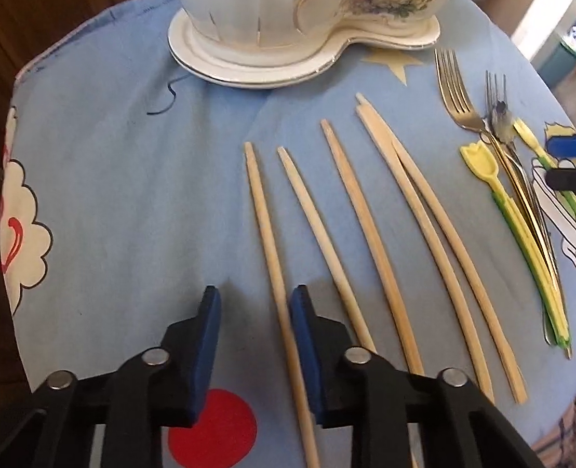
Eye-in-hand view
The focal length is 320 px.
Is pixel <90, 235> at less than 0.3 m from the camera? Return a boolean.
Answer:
true
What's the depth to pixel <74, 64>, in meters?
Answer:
0.145 m
